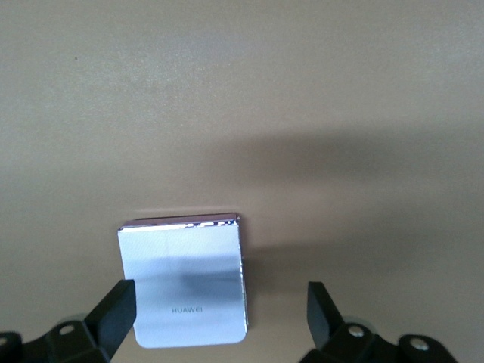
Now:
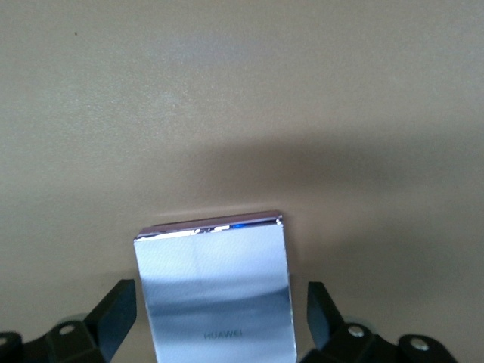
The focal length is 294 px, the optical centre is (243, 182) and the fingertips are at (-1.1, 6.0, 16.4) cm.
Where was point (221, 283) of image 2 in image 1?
[187, 269]
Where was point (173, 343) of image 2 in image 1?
[147, 314]
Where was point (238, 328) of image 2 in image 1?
[199, 304]
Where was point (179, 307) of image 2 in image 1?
[152, 286]
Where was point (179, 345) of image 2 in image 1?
[151, 316]
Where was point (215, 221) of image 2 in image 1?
[186, 219]
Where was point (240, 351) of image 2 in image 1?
[201, 322]
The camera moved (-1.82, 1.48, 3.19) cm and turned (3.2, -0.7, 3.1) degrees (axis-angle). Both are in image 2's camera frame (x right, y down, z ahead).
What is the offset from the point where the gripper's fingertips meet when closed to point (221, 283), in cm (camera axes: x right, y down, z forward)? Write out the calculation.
In image 1: (187, 269)
Lens distortion: small
Without the rotation = (187, 269) rotated by (-3.2, 0.7, -3.1) degrees = (195, 290)
Disparity in x = 195 - 221 = -26 px
Pixels from centre = 195 - 243 = -48 px
Depth = (focal length · move right - pixels from centre · move ahead) / disparity = (294 · (-1.82) - (-48) · 3.19) / (-26) = (-535.08 - (-153.12)) / (-26) = -381.96 / (-26) = 14.7 cm
Right of the camera = (x - centre x) · depth / focal length = (221 - 243) · 14.7 / 294 = -1.1 cm
Down from the camera = (y - centre y) · depth / focal length = (283 - 182) · 14.7 / 294 = 5.0 cm
Offset = (right, down, depth) - fingertips = (-1.1, 5.0, 14.7) - (-1.1, 6.0, 16.4) = (0.0, -1.0, -1.7) cm
Between the fingers? maybe
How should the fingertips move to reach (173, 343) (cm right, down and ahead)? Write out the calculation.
In image 1: (147, 314)
Lens distortion: small
Without the rotation = (147, 314) rotated by (-3.2, 0.7, -3.1) degrees = (156, 339)
Disparity in x = 156 - 173 = -17 px
Pixels from centre = 156 - 243 = -87 px
Depth = (focal length · move right - pixels from centre · move ahead) / disparity = (294 · (-1.82) - (-87) · 3.19) / (-17) = (-535.08 - (-277.53)) / (-17) = -257.55 / (-17) = 15.2 cm
Right of the camera ≈ -3.7 cm
Down from the camera ≈ 8.5 cm
Offset = (right, down, depth) - fingertips = (-3.7, 8.5, 15.2) - (-1.1, 6.0, 16.4) = (-2.6, 2.5, -1.2) cm
Between the fingers? no
